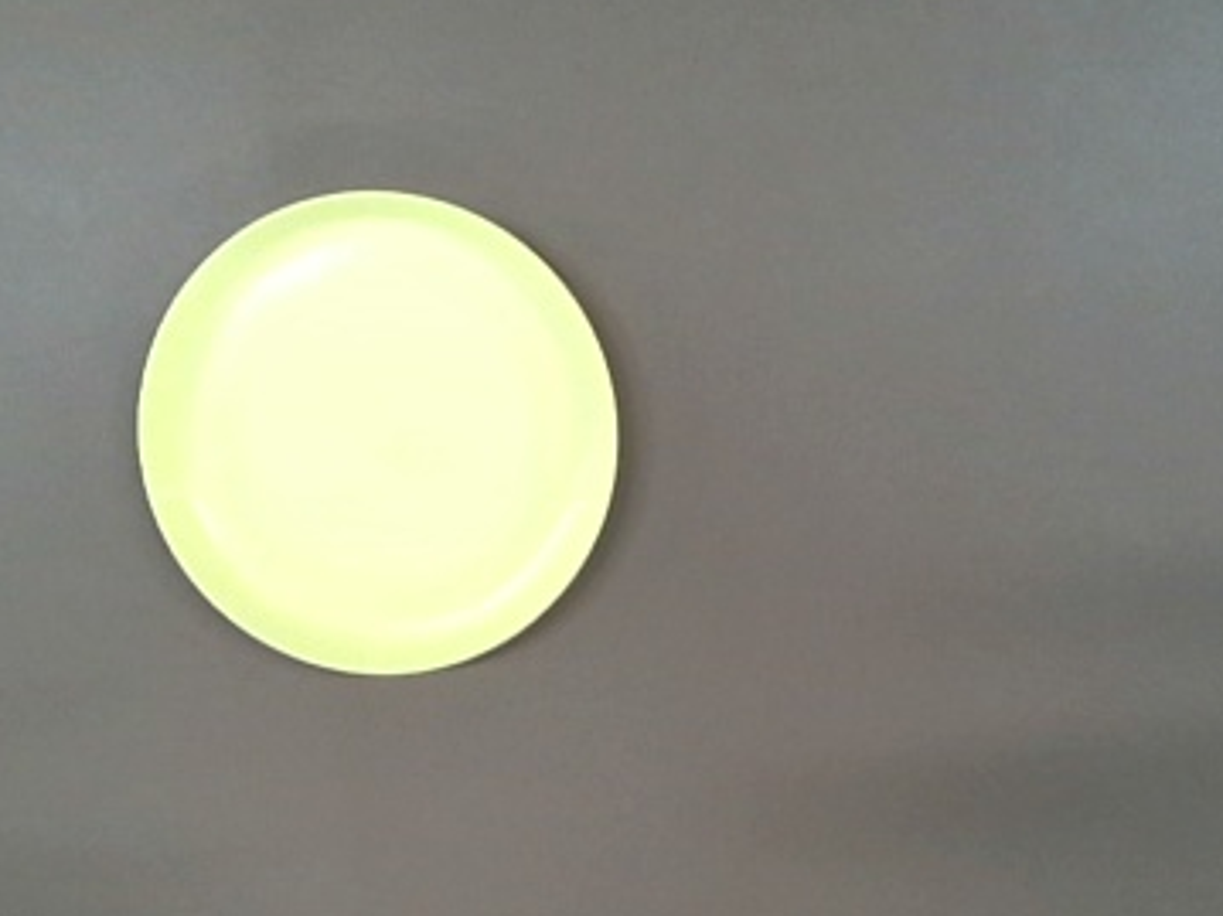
Prompt: Measure the width of the yellow plate at <376, 403> from the image. In mm, please. Leave out the unit.
Response: 185

Prompt: From this vantage point, how far off is the yellow plate at <376, 403> in mm? Leave out the unit.
Response: 516

